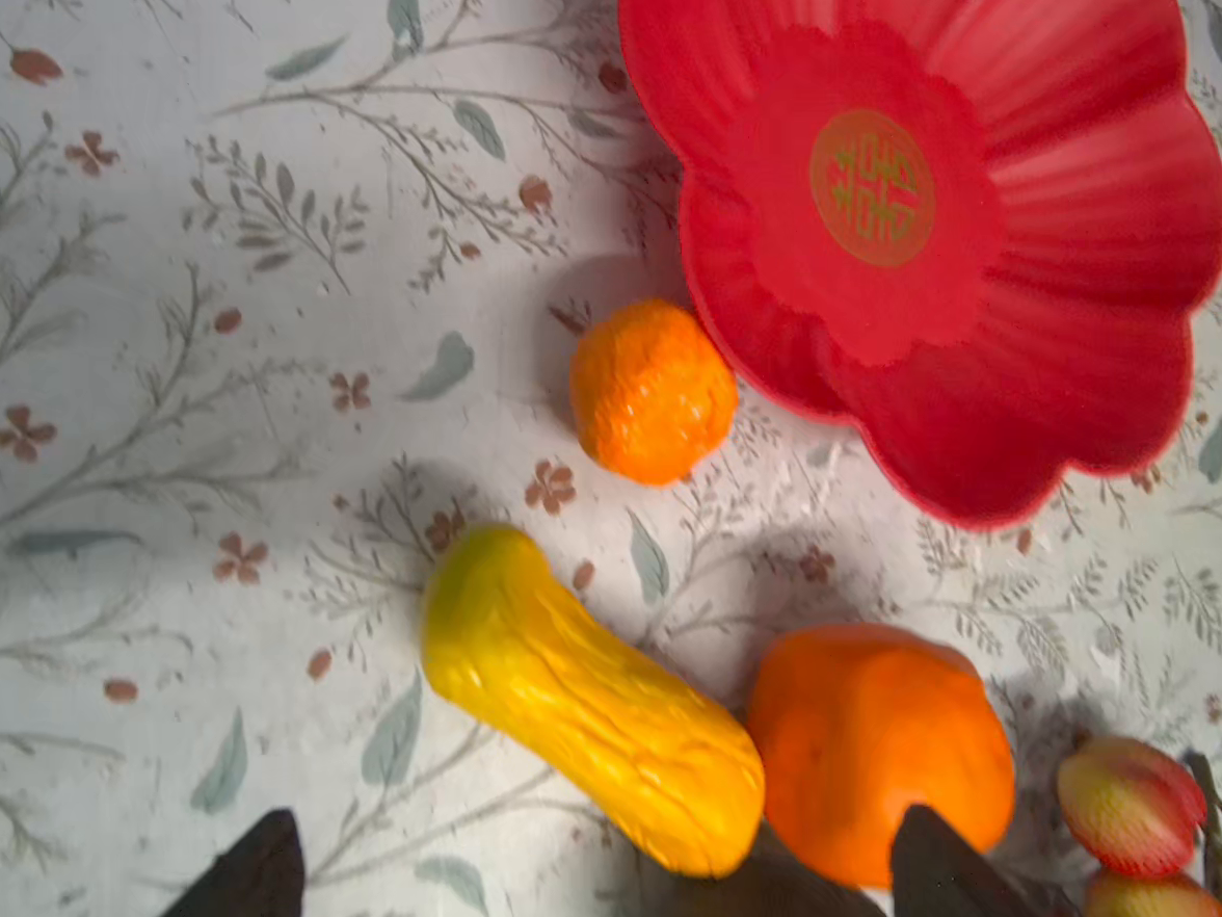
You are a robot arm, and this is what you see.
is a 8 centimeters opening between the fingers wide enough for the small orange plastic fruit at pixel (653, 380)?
Yes

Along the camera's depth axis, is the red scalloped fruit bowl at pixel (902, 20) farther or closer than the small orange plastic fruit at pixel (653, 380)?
Farther

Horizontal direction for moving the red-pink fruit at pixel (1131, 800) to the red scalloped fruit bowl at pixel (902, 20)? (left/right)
Left

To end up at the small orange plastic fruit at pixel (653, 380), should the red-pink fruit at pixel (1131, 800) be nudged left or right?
Left

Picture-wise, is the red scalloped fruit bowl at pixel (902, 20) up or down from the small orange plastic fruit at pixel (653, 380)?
Up

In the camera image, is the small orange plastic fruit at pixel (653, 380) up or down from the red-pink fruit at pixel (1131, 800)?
Up

